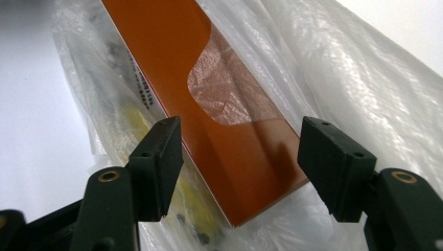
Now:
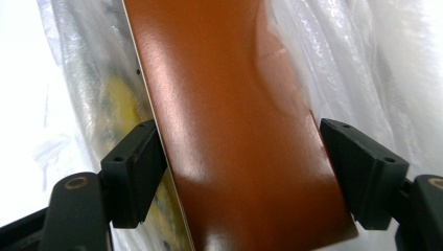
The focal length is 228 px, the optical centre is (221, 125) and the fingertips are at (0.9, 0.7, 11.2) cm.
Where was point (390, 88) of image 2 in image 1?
[318, 102]
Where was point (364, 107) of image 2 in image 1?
[301, 112]
